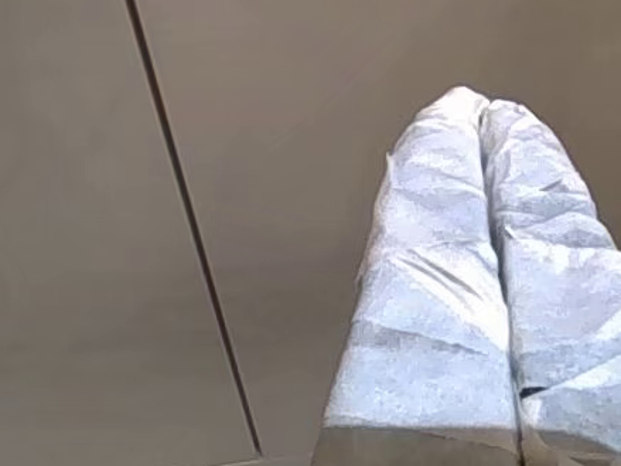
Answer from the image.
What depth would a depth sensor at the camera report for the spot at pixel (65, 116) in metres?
From the lens, the spot at pixel (65, 116) is about 0.516 m away.

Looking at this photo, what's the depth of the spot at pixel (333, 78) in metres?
Measured from the camera, the spot at pixel (333, 78) is 0.515 m away.

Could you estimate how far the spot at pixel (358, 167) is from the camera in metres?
Looking through the camera, the spot at pixel (358, 167) is about 0.581 m away.

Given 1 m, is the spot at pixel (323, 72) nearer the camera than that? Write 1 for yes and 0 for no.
1

